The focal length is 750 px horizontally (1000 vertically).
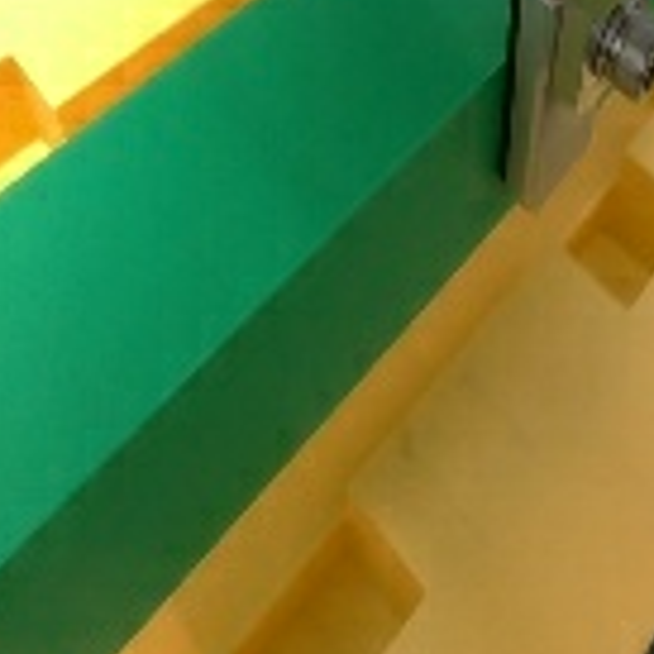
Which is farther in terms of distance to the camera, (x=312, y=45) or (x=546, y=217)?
(x=546, y=217)

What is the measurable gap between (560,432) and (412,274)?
5.4cm

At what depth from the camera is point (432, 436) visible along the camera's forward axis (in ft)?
0.521

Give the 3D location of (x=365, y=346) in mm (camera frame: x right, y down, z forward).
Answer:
(7, 2, 125)

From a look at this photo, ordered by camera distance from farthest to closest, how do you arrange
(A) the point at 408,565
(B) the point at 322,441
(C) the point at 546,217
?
(C) the point at 546,217 → (B) the point at 322,441 → (A) the point at 408,565

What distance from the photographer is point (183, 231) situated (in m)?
0.103

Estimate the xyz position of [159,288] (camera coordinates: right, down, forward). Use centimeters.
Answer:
(-2.1, -0.4, 10.0)

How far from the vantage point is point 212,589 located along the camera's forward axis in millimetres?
158

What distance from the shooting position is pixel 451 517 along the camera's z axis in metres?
0.151

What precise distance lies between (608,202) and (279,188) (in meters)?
0.132

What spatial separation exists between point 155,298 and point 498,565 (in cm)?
8.2

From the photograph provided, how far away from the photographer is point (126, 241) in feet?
0.338

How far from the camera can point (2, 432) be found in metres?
0.093

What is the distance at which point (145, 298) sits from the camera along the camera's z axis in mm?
99

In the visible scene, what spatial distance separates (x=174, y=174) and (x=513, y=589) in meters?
0.087

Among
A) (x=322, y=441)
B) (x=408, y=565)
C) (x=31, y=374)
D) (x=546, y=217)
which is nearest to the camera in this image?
(x=31, y=374)

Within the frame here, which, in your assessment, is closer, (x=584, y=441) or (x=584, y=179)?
(x=584, y=441)

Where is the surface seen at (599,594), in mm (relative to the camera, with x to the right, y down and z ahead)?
(53, 39, 143)

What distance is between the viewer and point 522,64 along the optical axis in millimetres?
109

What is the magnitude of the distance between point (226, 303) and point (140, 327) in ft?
0.036

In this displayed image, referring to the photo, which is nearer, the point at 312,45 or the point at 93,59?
the point at 312,45

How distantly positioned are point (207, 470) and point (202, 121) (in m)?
0.038

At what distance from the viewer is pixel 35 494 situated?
0.090m
